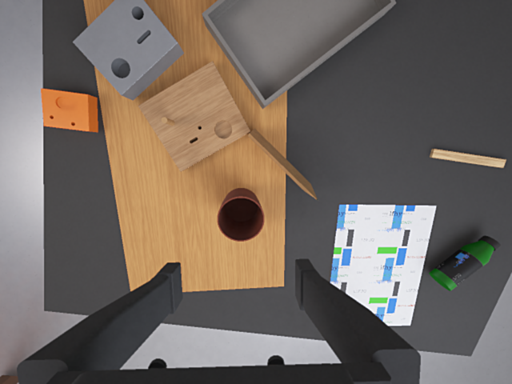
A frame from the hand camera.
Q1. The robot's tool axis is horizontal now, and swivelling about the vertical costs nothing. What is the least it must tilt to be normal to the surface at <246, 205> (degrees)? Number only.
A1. 90

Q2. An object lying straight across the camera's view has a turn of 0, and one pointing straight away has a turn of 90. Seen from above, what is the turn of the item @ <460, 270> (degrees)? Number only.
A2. 43

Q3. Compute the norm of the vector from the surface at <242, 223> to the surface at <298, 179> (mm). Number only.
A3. 142

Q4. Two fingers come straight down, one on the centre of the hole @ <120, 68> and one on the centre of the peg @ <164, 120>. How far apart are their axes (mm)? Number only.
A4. 98

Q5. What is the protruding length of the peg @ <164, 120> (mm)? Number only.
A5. 36

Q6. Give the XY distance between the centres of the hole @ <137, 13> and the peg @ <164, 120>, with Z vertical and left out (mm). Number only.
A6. 152

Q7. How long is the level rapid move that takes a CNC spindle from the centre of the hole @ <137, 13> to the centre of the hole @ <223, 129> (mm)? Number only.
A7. 197

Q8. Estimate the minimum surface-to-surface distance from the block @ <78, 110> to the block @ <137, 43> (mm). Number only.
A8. 43

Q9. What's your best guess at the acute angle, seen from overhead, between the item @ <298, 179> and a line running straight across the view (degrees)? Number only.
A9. 43

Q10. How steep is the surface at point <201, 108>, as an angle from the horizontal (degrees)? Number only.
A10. 0

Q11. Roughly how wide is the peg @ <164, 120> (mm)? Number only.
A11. 9

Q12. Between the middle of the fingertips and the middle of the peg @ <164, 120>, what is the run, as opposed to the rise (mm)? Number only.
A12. 172

